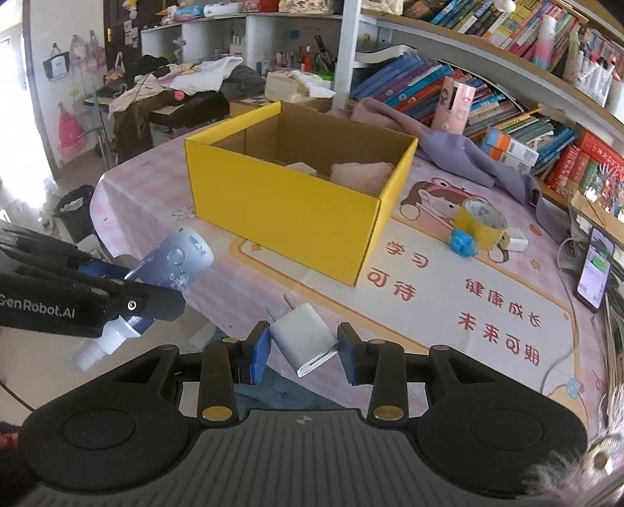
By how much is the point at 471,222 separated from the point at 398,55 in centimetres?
50.7

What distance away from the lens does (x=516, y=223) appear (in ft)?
1.52

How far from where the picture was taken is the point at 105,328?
5.42 inches

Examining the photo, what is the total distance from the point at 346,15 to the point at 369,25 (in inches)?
7.11

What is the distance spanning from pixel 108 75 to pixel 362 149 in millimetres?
2371

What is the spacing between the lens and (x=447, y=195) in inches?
19.54

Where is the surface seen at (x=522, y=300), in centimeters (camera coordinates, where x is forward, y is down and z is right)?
(32.5, 5.8, 31.4)

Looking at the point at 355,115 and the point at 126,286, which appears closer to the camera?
the point at 126,286

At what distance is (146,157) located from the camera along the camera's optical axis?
50.7 centimetres

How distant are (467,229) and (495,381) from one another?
0.40m

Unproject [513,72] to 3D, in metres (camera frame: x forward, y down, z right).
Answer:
(0.537, -0.539, 0.607)

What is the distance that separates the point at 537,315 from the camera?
0.31 meters

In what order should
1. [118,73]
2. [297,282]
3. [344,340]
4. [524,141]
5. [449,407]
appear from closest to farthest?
[449,407] < [344,340] < [297,282] < [524,141] < [118,73]

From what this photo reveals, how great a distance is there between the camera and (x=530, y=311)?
1.021ft

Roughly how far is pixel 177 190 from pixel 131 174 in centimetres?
13.2

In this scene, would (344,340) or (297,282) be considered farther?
(297,282)

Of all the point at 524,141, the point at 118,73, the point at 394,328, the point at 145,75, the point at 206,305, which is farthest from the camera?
the point at 118,73

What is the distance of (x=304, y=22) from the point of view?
0.84 meters

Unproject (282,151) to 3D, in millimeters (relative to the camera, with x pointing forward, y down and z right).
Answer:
(495, -194, -37)

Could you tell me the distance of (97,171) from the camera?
69.71 inches

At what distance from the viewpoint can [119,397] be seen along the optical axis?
0.05 metres

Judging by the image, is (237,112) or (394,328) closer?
(394,328)

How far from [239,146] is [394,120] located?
399mm
